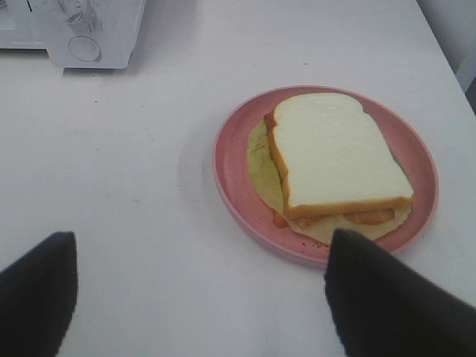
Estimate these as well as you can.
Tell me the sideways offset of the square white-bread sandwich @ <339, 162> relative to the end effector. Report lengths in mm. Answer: 127 mm to the right.
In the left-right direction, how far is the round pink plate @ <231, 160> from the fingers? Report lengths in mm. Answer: 36 mm to the right.
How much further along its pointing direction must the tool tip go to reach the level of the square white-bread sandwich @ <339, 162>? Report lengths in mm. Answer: 250 mm.
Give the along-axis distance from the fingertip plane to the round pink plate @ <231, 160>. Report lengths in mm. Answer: 300 mm.
